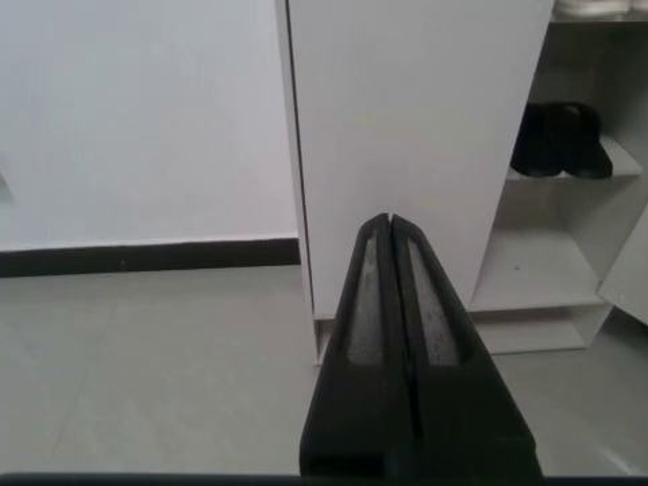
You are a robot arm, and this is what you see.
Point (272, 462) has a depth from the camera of 63.9 centimeters.
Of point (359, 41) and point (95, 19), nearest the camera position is point (359, 41).
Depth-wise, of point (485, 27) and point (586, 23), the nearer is point (485, 27).
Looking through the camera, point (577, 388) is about 69.7 centimeters away.
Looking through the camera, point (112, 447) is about 67.2 centimeters away.
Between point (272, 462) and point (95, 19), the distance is 65.5 centimeters.
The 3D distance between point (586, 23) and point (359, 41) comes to 44.3 centimeters.
